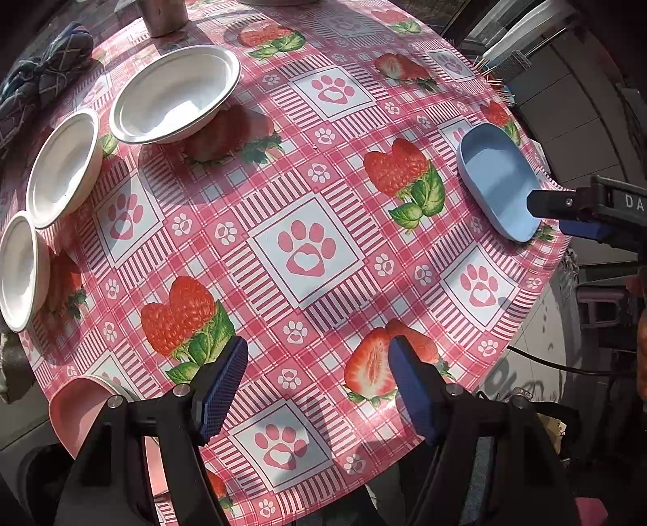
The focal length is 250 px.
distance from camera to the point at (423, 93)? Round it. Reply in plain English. The estimated depth of the point at (423, 93) from the camera is 0.23 m.
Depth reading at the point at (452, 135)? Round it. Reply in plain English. In this image, the depth of the point at (452, 135) is roughly 0.23 m.
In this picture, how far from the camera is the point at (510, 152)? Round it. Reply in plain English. The photo places the point at (510, 152) at a depth of 0.23 m.
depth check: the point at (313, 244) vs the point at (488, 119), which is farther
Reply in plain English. Looking at the point at (313, 244) and the point at (488, 119), the one further back is the point at (488, 119).
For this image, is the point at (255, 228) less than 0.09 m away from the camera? No.
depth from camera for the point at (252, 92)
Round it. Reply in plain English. The photo places the point at (252, 92) at a depth of 0.20 m.
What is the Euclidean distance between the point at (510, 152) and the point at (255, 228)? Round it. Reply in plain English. The distance from the point at (510, 152) to the point at (255, 228) is 0.34 m.
